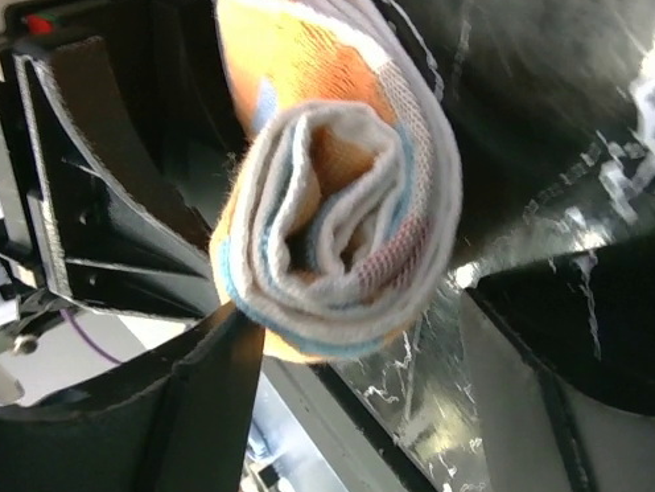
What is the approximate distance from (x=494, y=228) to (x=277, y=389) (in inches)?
14.06

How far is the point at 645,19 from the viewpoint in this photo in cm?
7.4

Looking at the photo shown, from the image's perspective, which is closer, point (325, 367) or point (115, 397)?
point (115, 397)

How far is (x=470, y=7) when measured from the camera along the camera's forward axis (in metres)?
0.10

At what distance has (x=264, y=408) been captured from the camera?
0.58m

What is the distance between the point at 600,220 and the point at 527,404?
0.131ft

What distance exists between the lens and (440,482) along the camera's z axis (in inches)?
9.41

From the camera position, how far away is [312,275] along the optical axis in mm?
114

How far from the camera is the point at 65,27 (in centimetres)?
15.0

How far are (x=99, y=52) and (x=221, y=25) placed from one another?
0.04 metres

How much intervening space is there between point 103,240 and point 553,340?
0.15 metres

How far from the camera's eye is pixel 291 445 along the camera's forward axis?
54.4 cm

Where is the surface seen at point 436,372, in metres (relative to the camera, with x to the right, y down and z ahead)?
(0.040, 0.047, 0.190)

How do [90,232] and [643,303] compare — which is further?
[90,232]

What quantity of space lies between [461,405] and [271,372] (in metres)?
0.28

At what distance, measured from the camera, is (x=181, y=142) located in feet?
0.63

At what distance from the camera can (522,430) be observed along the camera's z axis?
0.285 ft

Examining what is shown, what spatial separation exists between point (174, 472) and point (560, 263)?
0.09m

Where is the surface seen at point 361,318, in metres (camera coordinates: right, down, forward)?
(0.008, 0.016, 0.116)

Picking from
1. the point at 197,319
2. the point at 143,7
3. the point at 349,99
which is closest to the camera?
the point at 349,99

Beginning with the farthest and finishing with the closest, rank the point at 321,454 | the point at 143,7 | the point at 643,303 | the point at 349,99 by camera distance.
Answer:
the point at 321,454
the point at 143,7
the point at 349,99
the point at 643,303

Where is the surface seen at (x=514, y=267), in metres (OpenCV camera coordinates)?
(0.047, 0.005, 0.126)

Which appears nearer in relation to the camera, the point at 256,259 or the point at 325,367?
the point at 256,259
